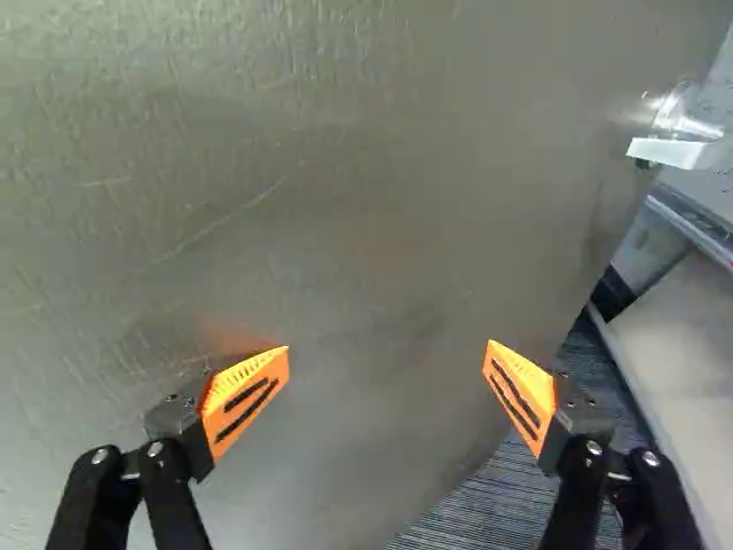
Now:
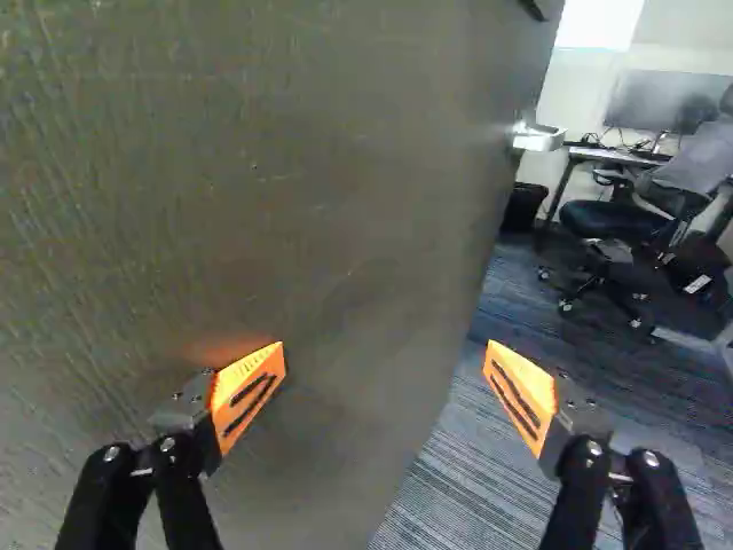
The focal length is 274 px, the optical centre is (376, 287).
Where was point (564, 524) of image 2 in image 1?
on the gripper
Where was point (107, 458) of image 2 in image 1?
on the gripper
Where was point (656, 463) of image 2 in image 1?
on the gripper
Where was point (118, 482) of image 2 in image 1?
on the gripper
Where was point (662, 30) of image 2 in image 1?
out of view
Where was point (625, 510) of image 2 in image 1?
on the gripper
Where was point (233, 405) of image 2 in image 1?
on the gripper
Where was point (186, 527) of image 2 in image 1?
on the gripper
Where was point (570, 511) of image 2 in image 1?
on the gripper
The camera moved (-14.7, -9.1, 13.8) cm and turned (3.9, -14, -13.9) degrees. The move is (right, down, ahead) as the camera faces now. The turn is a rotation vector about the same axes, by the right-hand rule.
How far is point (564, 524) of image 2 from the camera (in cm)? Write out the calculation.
Same point in image 1: it moves with the camera, so can't triangulate
Depth by eye ≈ 7.9 cm
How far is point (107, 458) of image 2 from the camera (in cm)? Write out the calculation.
Same point in image 1: it moves with the camera, so can't triangulate
Depth by eye ≈ 9.7 cm
